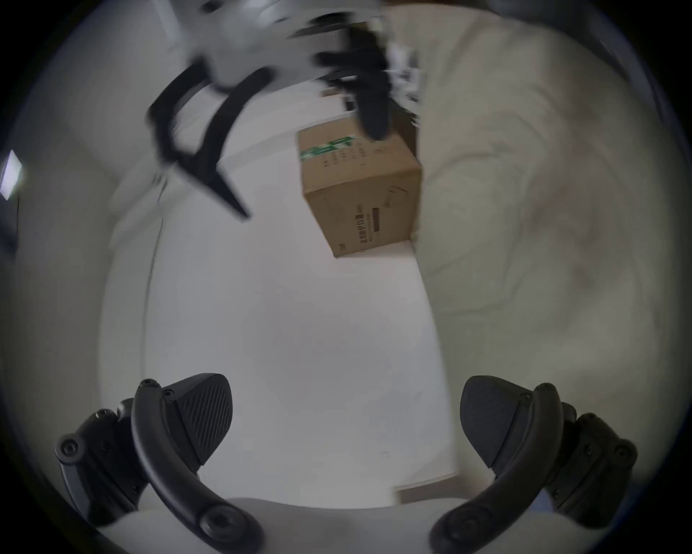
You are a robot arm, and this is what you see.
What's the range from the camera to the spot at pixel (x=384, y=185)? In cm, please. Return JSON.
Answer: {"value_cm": 78.7}
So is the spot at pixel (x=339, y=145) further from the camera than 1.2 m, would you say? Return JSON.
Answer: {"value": false}
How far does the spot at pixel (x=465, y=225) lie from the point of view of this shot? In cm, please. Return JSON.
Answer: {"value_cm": 51.7}
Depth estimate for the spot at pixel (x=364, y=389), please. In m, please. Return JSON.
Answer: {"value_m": 1.018}
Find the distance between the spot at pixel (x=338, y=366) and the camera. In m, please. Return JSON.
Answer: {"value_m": 1.077}
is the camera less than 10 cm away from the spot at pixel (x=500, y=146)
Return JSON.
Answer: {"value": false}
